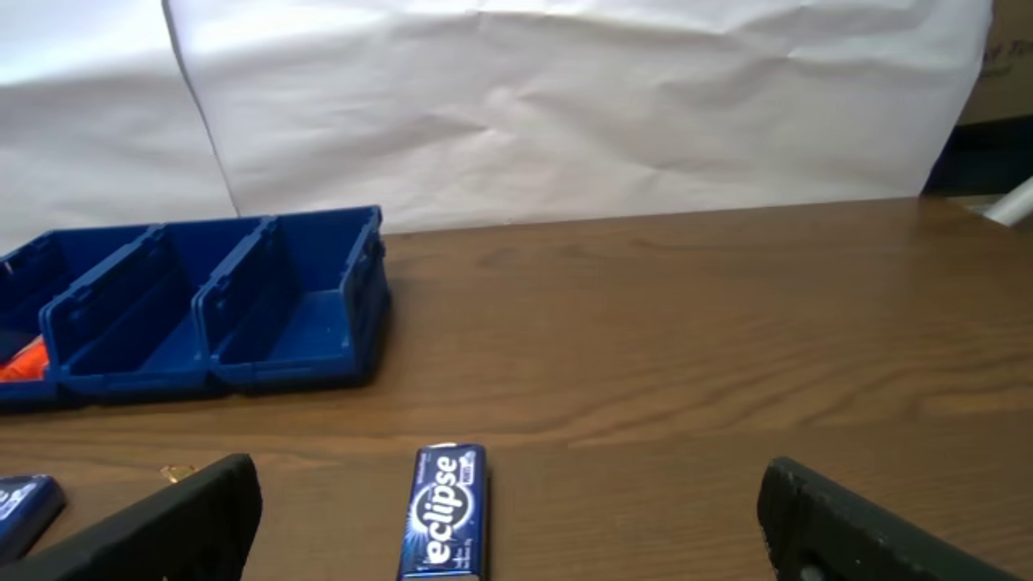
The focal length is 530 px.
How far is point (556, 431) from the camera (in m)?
0.334
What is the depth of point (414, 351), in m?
0.419
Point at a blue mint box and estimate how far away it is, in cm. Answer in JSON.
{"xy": [446, 515], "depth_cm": 25.8}
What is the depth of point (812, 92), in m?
0.555
